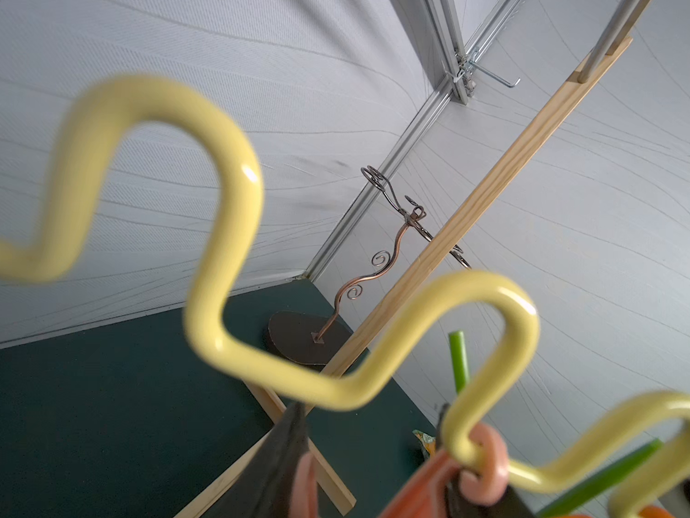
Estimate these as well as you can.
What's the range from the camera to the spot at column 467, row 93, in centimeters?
~63.2 centimeters

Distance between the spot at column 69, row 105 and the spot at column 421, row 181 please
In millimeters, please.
~611 millimeters

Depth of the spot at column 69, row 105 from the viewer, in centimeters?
~27.0 centimeters

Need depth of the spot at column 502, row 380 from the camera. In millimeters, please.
~68 millimeters

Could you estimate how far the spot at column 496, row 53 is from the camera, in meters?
~0.615 meters

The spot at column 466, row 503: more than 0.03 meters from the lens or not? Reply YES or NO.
YES

